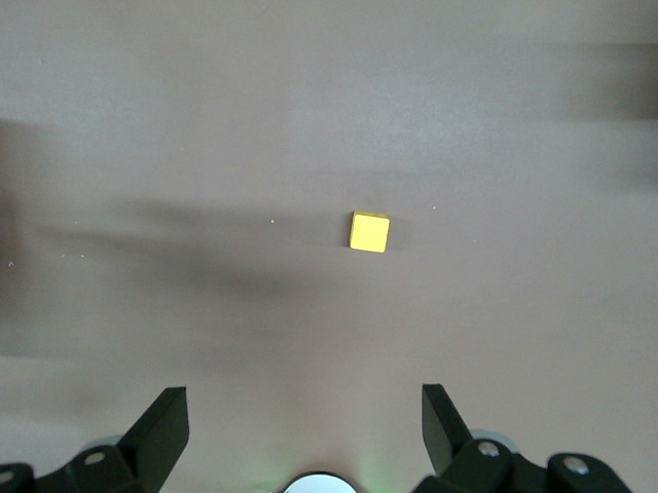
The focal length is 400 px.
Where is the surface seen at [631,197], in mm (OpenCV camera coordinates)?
(451, -76, 592)

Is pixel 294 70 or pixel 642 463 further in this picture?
pixel 642 463

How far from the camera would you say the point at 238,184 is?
608 millimetres

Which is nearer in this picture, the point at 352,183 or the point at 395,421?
the point at 352,183

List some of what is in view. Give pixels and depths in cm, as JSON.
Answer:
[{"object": "yellow block", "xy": [370, 231], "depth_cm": 57.0}]

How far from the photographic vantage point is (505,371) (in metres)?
0.663

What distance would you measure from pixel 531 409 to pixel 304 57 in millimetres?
678

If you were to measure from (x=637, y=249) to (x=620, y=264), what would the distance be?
3.3 centimetres

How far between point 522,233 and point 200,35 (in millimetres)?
558

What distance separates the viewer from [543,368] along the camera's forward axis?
65.9 centimetres

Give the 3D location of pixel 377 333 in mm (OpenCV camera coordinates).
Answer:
(76, 140, 655)

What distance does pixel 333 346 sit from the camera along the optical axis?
66.3 centimetres

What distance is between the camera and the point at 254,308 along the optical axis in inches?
25.66

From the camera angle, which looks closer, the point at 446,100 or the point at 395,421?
the point at 446,100

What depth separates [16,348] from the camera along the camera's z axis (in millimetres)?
683

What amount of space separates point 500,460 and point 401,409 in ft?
2.071

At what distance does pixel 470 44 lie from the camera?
1.815 feet

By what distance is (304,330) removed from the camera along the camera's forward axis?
0.658 m
